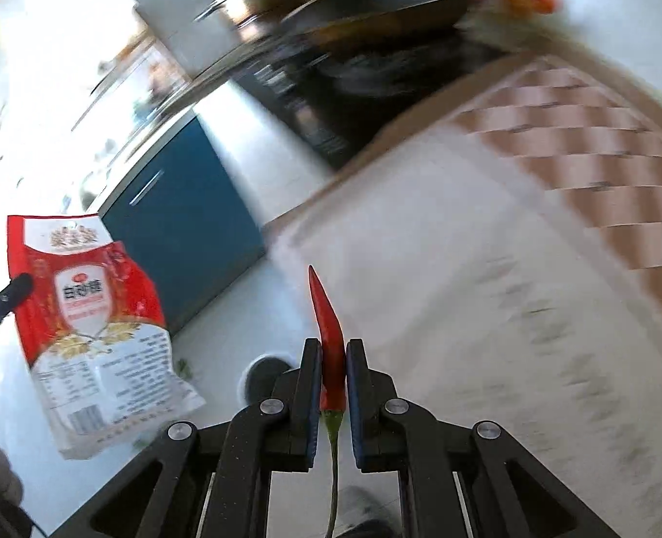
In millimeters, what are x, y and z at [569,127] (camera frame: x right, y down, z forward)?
(284, -170, 243)

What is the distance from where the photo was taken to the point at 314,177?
35.6cm

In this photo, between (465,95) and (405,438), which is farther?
(465,95)

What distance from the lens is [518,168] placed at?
0.253 meters

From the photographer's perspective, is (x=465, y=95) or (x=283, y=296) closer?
(x=465, y=95)

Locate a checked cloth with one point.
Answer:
(602, 175)

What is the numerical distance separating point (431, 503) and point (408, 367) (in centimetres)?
19.6

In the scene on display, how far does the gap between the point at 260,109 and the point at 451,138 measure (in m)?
0.378

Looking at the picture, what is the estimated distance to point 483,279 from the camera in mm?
230

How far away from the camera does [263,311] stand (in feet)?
4.140

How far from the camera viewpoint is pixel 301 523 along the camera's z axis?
811 millimetres

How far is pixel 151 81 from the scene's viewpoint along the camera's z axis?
0.702 meters

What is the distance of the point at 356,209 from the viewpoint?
30.9 cm

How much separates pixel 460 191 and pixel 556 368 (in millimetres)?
187

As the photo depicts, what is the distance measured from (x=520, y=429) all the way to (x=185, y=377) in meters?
1.503

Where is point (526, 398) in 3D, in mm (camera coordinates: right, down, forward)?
(145, 96, 173)

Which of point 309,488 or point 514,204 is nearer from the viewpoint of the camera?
point 514,204

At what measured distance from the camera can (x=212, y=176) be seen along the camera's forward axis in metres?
0.962
